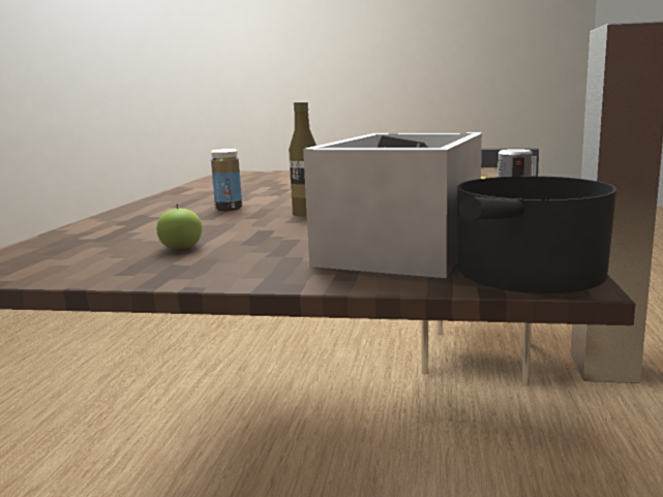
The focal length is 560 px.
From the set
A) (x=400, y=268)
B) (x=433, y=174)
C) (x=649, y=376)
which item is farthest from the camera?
(x=649, y=376)

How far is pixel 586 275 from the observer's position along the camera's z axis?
66.1 centimetres

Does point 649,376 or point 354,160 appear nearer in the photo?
point 354,160

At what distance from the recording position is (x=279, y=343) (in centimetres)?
255.1

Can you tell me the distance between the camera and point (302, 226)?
1064 mm

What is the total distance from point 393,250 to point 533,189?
24.3cm

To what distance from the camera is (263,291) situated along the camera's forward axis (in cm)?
71.5

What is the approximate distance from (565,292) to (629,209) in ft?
4.772

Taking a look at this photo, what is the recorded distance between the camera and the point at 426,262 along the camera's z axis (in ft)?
2.426

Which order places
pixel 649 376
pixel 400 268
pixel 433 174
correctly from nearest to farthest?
pixel 433 174
pixel 400 268
pixel 649 376

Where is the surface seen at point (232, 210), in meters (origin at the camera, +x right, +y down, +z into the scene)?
(-0.220, -0.086, 1.247)

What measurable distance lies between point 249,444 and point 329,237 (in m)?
1.248

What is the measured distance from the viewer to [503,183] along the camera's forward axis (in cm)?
81.8

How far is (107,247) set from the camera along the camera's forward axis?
3.192 feet

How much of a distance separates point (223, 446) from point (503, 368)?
111.4cm

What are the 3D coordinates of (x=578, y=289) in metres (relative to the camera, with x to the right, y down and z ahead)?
(0.299, 0.050, 0.662)

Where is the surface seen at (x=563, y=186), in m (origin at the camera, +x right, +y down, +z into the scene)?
(0.337, -0.090, 0.791)

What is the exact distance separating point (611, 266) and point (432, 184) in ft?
5.005

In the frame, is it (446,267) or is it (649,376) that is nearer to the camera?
(446,267)

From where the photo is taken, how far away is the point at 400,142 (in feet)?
2.564

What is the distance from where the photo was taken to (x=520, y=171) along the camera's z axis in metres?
1.084

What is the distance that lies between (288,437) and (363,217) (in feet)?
4.226

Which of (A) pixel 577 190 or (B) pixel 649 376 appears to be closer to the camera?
(A) pixel 577 190
